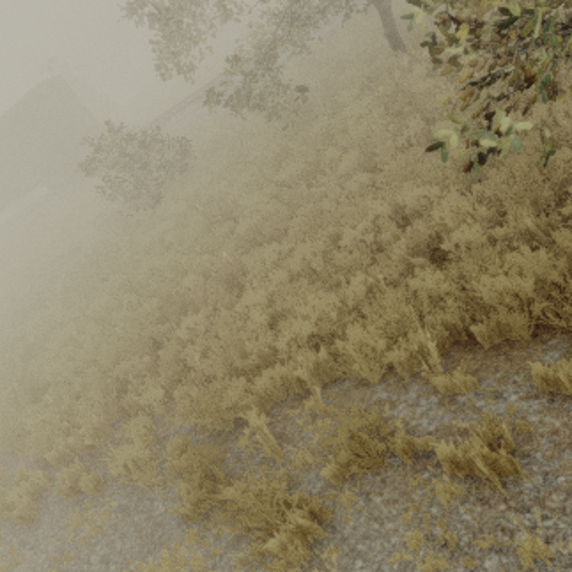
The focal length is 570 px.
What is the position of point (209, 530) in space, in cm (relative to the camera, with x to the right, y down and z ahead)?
(-81, 247, 572)

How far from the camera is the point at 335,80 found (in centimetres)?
1461

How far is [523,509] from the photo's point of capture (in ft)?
14.1

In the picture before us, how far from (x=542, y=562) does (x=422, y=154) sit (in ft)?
21.9

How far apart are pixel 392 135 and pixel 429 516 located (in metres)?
7.10

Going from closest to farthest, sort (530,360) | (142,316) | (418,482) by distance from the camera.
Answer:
(418,482), (530,360), (142,316)

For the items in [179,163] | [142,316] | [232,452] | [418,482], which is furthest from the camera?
[179,163]

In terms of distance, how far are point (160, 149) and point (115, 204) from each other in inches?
157

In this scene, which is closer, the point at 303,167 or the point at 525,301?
the point at 525,301

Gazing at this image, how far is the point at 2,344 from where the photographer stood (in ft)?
47.3

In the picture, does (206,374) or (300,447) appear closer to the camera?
(300,447)

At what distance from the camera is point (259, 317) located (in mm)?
7816

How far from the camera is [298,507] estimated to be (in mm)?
5313

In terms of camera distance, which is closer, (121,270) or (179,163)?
(121,270)

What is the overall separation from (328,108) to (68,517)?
10.5m

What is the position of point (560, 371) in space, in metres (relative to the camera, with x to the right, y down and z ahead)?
(2.02, 0.63, 4.60)

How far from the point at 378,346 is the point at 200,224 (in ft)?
23.2

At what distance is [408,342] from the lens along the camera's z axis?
6170 millimetres

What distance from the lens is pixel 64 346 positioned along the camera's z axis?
12.3 meters

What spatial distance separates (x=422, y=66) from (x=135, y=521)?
9.47 metres

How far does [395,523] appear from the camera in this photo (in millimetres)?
4711

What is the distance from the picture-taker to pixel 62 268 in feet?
56.4
